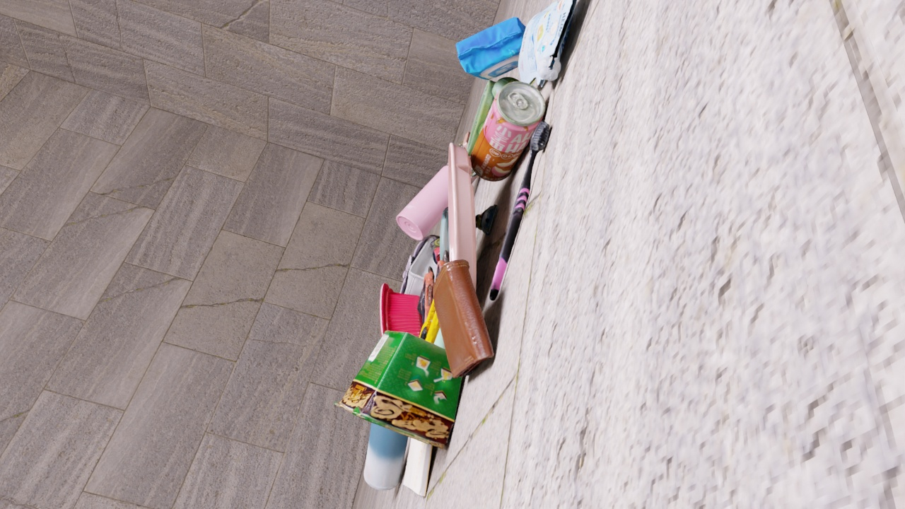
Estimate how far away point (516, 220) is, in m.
0.647
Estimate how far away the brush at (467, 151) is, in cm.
117.9
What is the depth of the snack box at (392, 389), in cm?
73.9
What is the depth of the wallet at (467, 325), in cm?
65.7
